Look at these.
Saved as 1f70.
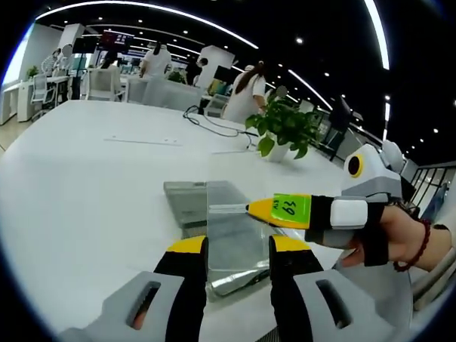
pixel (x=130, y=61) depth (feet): 13
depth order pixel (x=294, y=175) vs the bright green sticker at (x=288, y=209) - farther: pixel (x=294, y=175)
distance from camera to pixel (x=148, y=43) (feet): 13
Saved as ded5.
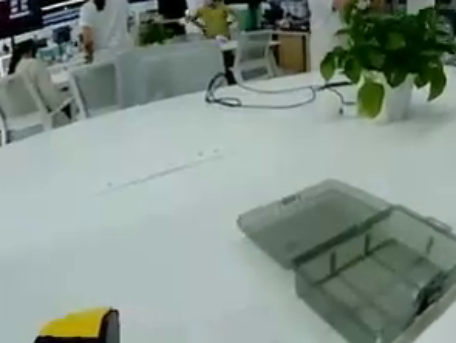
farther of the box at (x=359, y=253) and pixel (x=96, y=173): pixel (x=96, y=173)
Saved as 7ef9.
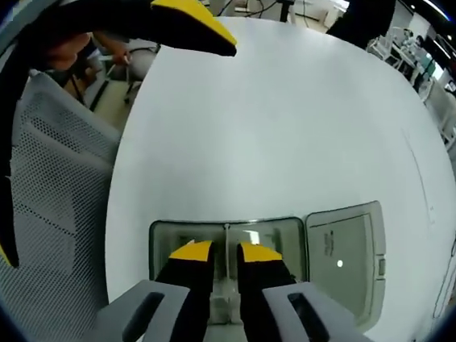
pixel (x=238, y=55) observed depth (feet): 1
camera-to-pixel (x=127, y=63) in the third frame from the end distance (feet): 13
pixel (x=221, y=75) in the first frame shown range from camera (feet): 11
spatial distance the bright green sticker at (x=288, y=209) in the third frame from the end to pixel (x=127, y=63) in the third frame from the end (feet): 22
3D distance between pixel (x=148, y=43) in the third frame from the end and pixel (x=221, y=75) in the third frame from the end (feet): 12
